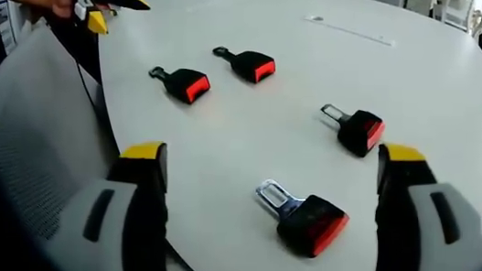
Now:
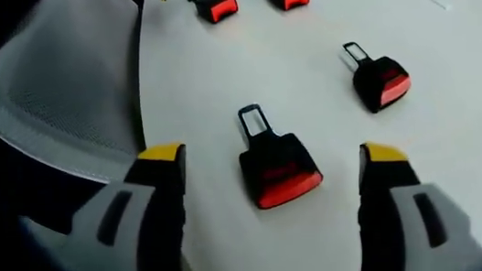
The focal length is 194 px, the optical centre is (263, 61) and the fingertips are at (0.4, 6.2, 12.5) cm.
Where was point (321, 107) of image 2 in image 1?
[320, 166]
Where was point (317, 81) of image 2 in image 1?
[308, 145]
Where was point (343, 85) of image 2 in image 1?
[330, 143]
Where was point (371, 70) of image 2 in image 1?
[354, 126]
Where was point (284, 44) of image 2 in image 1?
[266, 117]
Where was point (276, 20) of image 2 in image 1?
[249, 93]
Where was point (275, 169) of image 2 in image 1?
[315, 225]
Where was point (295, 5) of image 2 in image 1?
[264, 75]
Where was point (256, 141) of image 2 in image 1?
[284, 210]
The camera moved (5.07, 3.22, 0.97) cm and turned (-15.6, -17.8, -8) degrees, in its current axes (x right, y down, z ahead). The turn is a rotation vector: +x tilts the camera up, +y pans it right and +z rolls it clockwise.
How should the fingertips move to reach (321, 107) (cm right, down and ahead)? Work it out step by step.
In image 1: (320, 166)
Lens distortion: too large to triangulate
Depth ≈ 17.0 cm
Right of the camera ≈ 5.4 cm
Down from the camera ≈ 4.2 cm
From the fingertips = (right, down, depth) − fingertips = (5.4, 4.2, 17.0) − (0.4, 6.2, 12.5) = (5.0, -2.0, 4.5) cm
Is that point where the fingertips would close? no
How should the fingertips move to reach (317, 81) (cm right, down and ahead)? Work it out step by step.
In image 1: (308, 145)
Lens distortion: small
Without the rotation = (308, 145) rotated by (15.6, 17.8, 8) degrees = (362, 103)
Shift in x = 362 − 317 = 45 px
Pixels from centre = 362 − 263 = 99 px
Depth = (focal length × move right − pixels from centre × move ahead) / shift = (194 × 5.07 − 99 × 0.97) / 45 = (983.58 − 96.03) / 45 = 887.55 / 45 = 19.7 cm
Right of the camera ≈ 5.7 cm
Down from the camera ≈ 2.1 cm
From the fingertips = (right, down, depth) − fingertips = (5.7, 2.1, 19.7) − (0.4, 6.2, 12.5) = (5.3, -4.1, 7.2) cm
Is that point where the fingertips would close? no
